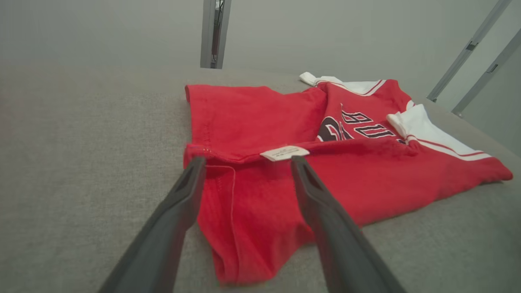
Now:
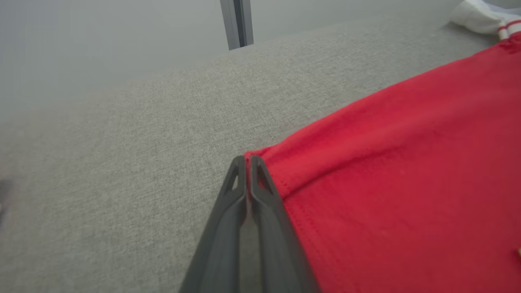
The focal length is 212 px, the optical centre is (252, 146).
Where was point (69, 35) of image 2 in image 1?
[63, 9]
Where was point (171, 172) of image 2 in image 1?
[118, 121]
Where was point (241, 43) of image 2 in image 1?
[212, 65]
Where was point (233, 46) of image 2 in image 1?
[204, 65]
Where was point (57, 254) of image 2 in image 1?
[25, 143]
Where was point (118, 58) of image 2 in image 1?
[100, 42]
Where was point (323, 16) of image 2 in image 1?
[282, 67]
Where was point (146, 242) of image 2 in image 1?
[89, 149]
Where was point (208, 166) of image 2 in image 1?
[142, 124]
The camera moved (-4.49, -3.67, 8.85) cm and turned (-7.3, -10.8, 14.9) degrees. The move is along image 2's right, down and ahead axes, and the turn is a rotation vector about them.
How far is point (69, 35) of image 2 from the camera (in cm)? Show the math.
Match in image 1: (63, 9)
Lens distortion: too large to triangulate
Depth by eye ≈ 41.2 cm
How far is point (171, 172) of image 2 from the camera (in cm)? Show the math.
Match in image 1: (118, 121)
Lens distortion: small
With the camera's turn undone = (118, 121) rotated by (7.3, 10.8, -14.9) degrees = (162, 125)
Shift in y = 125 - 172 = -47 px
Pixels from centre = 125 - 146 = -21 px
Depth = (focal length · move down - pixels from centre · move ahead) / shift = (212 · (-3.67) - (-21) · 8.85) / (-47) = (-778.04 - (-185.85)) / (-47) = -592.19 / (-47) = 12.6 cm
